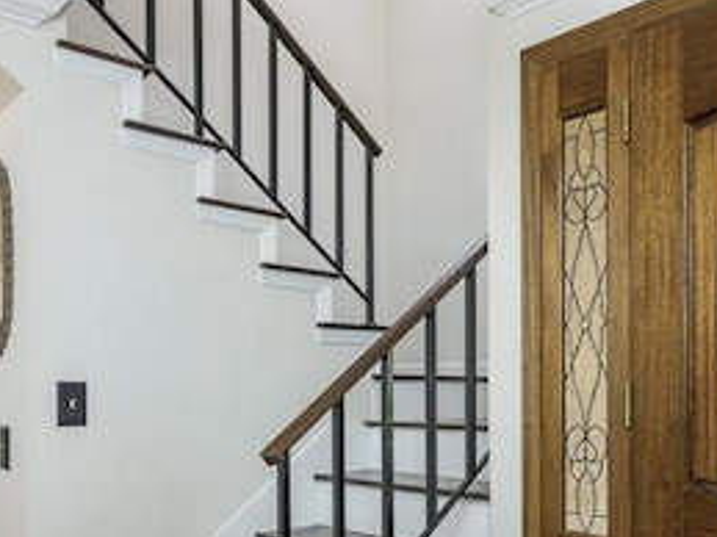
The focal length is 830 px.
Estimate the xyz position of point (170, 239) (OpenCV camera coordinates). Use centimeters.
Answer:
(-63, -8, 296)

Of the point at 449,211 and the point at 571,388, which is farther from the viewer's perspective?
the point at 449,211

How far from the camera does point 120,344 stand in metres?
2.80

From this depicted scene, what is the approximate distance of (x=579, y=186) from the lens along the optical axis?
2.40 m

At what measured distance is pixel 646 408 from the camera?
2094mm

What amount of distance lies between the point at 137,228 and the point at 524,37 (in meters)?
1.39

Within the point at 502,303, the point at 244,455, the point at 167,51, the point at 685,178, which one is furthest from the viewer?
the point at 167,51

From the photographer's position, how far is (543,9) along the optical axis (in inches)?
100

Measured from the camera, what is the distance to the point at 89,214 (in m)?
2.79

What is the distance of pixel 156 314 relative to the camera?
289 cm

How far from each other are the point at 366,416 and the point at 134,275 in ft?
3.65

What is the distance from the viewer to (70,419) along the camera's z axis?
8.67 feet

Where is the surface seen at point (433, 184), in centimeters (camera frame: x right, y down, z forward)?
(38, -39, 412)

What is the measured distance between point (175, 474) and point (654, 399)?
1.65 metres

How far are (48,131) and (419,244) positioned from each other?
1901 mm

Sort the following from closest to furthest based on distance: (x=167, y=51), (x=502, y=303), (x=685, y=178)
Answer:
(x=685, y=178) → (x=502, y=303) → (x=167, y=51)

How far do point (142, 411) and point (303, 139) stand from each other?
1.81 metres

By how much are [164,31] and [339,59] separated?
944 millimetres

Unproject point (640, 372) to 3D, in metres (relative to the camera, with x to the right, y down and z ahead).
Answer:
(0.75, 0.28, 2.12)

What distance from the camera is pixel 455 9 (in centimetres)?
417

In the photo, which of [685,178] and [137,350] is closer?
[685,178]

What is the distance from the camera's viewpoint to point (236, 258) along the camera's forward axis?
10.2 ft
